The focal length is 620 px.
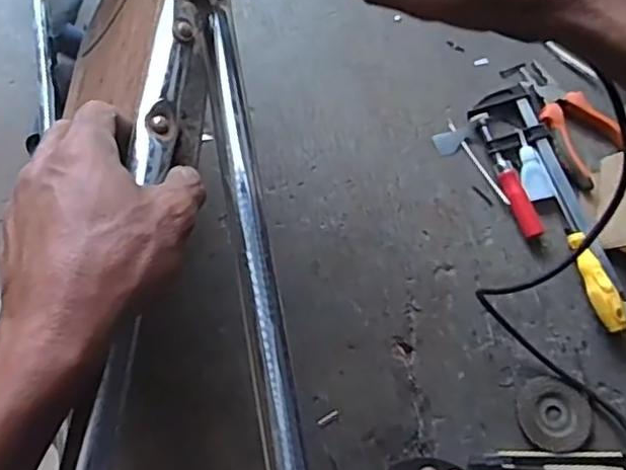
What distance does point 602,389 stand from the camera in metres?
0.69

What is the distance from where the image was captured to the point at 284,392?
32.4 cm

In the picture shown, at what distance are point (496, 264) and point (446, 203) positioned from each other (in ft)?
0.29

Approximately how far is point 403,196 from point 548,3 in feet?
1.28

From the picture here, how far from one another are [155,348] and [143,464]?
0.11 metres

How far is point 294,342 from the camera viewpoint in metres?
0.68

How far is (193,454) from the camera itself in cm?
61.9

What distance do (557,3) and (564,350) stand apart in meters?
0.45

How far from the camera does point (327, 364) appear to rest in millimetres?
679

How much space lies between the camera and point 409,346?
0.69 m

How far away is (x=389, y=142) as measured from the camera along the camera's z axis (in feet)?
2.43

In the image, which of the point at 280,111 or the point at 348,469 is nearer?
the point at 348,469

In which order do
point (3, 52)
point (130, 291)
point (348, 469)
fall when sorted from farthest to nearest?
point (3, 52) → point (348, 469) → point (130, 291)

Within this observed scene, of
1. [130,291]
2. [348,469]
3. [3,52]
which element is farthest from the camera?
[3,52]

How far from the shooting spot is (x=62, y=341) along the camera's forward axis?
239 millimetres

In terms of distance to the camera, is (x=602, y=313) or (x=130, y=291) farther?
(x=602, y=313)

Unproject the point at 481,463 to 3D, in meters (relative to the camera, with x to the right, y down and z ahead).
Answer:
(0.169, 0.230, 0.670)

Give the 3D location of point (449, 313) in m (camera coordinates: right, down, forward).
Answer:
(0.147, 0.084, 0.701)

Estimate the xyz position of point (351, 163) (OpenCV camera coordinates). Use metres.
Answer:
(0.045, -0.084, 0.732)

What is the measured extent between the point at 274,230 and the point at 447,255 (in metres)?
0.20

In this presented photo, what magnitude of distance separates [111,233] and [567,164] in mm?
610

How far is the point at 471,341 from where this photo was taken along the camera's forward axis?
0.70m
